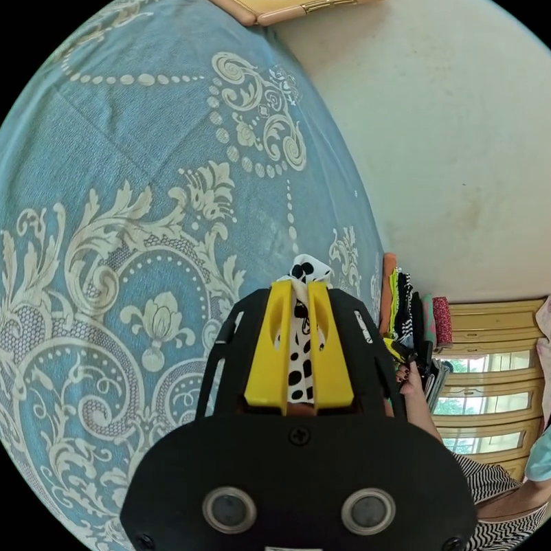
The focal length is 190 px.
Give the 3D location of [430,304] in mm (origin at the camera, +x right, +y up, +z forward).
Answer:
(1178, -209, 1153)

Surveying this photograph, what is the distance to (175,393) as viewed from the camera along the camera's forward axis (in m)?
0.14

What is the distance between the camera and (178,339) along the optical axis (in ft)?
0.52

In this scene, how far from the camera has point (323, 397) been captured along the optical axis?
0.191 ft

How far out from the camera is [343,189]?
515 mm

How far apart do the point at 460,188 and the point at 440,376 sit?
1128 millimetres

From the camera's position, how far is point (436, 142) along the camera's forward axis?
0.44m

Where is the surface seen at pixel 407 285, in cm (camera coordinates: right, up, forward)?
(71.2, -4.5, 88.9)

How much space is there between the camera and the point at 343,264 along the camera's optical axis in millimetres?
489

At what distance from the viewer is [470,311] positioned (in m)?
1.26

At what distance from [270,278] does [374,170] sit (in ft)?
2.34

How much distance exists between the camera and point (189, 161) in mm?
171

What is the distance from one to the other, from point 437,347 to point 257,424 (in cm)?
161.4

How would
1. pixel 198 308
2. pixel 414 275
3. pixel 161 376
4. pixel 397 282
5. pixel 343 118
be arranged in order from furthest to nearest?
pixel 414 275
pixel 397 282
pixel 343 118
pixel 198 308
pixel 161 376

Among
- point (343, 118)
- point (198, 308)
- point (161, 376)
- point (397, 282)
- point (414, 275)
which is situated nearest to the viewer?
point (161, 376)

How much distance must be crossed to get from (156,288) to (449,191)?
1042mm

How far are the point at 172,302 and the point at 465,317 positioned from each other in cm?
229.9

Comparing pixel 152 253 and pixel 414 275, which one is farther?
pixel 414 275

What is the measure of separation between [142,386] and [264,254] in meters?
0.20

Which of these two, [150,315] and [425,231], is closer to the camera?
[150,315]

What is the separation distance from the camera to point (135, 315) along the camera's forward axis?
0.429 feet

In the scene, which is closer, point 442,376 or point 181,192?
point 181,192

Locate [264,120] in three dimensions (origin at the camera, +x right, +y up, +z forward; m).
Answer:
(-0.025, 0.255, 0.262)
